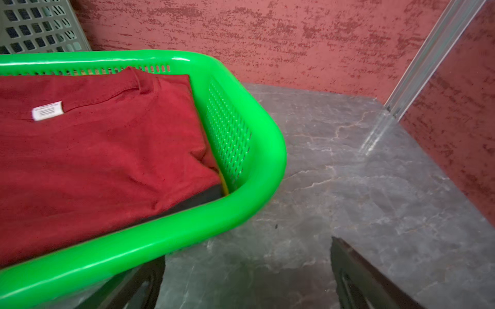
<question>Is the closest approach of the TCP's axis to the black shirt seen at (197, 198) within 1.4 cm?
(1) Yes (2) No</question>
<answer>(2) No</answer>
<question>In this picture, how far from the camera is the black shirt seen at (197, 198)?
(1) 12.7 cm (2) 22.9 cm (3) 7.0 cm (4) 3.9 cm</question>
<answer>(1) 12.7 cm</answer>
